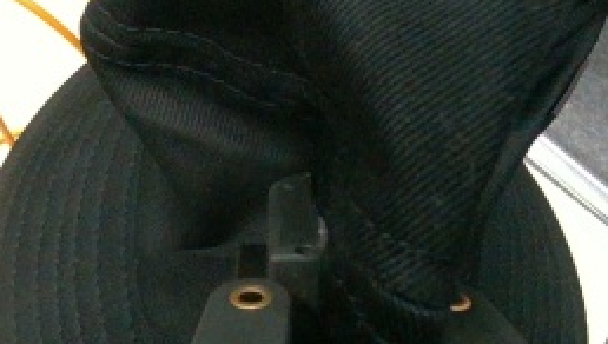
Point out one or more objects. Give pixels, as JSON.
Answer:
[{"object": "hat", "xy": [359, 88]}]

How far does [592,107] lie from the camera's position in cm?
156.0

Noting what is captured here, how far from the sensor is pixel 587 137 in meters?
1.50

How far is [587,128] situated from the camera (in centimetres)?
151.6

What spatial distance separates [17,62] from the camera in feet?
1.51

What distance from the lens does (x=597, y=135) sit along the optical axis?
151.2cm

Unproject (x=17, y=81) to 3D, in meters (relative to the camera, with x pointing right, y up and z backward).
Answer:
(-0.261, 0.083, -0.451)

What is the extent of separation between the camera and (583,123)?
4.995ft

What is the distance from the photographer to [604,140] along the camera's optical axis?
1.51m

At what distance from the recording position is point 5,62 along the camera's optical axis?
0.46 metres
